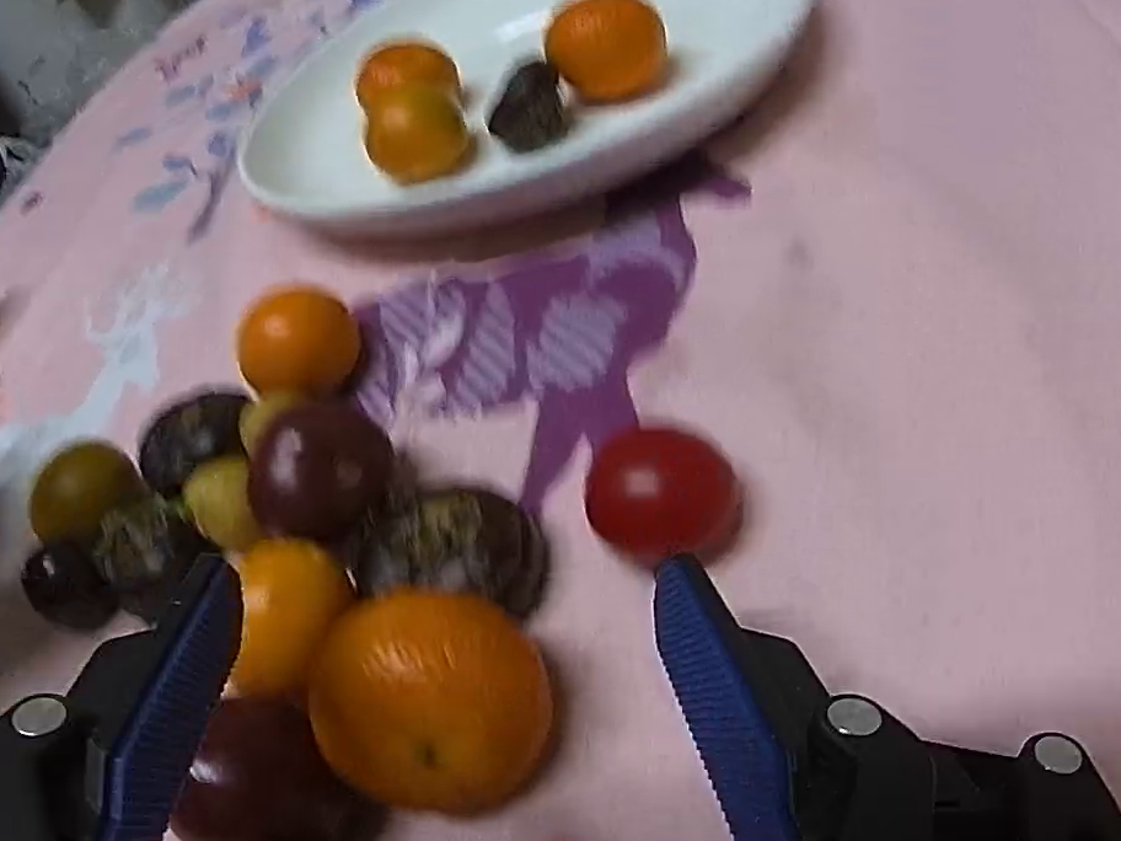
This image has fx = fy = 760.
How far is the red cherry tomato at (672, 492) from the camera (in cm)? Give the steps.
Actual size ≈ 3.1 cm
Opposite edges: (584, 502), (741, 485)
Apparent size = √((741 − 584)² + (502 − 485)²) = 158 px
Depth = focal length × actual size / apparent size = 760 × 3.1 / 158 = 14.9 cm
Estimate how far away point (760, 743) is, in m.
0.071
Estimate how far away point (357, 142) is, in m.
0.339
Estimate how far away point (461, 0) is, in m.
0.378
